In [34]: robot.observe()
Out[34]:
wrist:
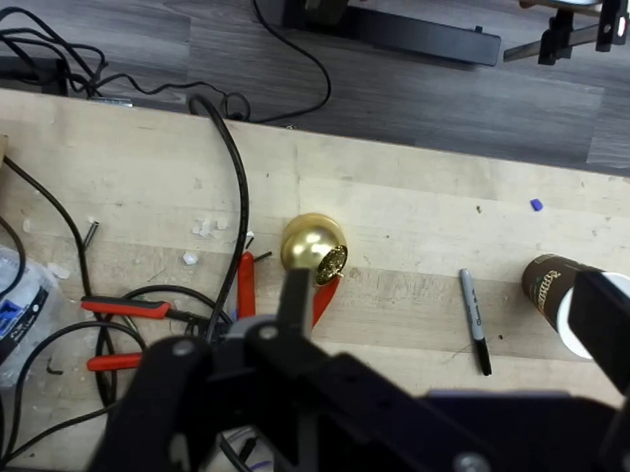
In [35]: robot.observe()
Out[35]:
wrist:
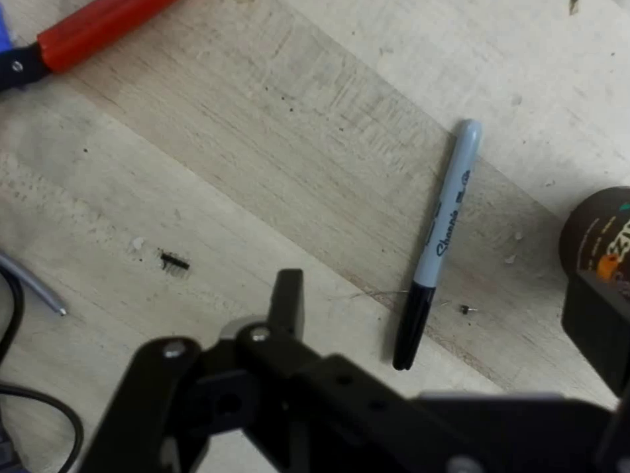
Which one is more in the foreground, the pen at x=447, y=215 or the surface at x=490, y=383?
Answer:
The pen at x=447, y=215
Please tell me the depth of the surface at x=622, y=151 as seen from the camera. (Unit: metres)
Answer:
0.238m
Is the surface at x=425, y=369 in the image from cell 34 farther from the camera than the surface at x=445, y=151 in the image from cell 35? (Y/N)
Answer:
Y
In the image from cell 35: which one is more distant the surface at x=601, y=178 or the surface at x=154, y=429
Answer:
The surface at x=601, y=178
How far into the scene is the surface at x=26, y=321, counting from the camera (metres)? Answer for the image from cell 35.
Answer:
0.272m
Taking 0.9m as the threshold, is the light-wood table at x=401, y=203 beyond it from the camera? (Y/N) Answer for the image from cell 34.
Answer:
N
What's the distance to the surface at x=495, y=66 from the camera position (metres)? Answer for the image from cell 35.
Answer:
0.232m
